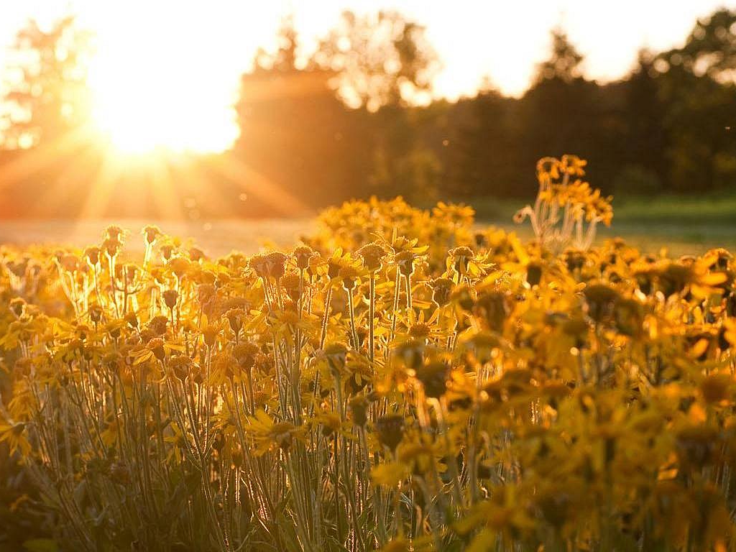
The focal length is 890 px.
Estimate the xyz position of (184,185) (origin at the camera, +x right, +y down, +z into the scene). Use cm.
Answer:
(-793, -390, 3781)

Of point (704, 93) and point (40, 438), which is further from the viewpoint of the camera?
point (704, 93)

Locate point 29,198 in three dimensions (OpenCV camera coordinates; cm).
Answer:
(-1640, -378, 4172)

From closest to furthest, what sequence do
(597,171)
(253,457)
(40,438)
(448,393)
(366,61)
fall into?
(448,393) → (253,457) → (40,438) → (597,171) → (366,61)

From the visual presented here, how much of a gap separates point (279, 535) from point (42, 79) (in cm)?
5186

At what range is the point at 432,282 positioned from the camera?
8.09ft

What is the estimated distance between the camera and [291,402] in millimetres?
2380

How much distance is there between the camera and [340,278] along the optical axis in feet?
7.32

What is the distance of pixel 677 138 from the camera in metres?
43.5

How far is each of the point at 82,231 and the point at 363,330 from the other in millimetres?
23219

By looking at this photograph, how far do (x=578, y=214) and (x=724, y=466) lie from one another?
274 cm

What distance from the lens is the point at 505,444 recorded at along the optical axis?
1.74 meters

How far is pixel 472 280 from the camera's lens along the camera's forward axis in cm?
247

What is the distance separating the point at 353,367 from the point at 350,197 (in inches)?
1343

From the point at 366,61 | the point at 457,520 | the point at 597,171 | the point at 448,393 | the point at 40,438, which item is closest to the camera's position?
the point at 448,393

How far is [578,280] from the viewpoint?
3.19m

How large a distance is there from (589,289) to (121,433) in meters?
1.85

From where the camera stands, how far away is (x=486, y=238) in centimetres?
457

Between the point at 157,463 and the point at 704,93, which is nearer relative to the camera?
the point at 157,463

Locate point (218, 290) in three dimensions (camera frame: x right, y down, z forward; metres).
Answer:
(-0.43, 0.04, 2.51)

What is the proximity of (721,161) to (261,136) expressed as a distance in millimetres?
20333

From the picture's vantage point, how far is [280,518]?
7.53 ft

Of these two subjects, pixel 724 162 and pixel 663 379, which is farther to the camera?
pixel 724 162
